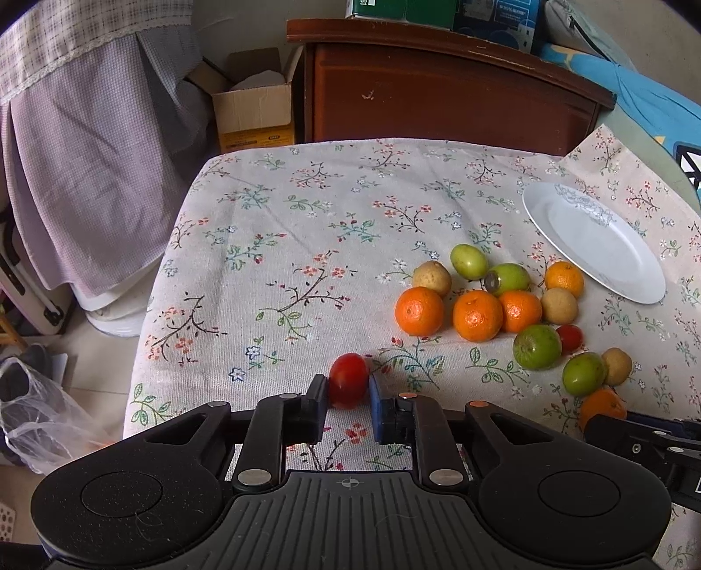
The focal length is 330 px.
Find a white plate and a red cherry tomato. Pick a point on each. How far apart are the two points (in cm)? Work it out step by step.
White plate: pixel (590, 234), depth: about 29.6 cm
Red cherry tomato: pixel (349, 376), depth: about 14.7 cm
Difference in the image plane: about 29.6 cm
Depth difference = 29.6 - 14.7 = 14.9 cm
Straight-line distance = sqrt(difference in the image plane^2 + depth difference^2) = sqrt(29.6^2 + 14.9^2) = 33.1 cm
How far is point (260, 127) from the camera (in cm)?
44.6
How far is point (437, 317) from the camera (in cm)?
18.5
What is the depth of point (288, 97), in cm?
42.2
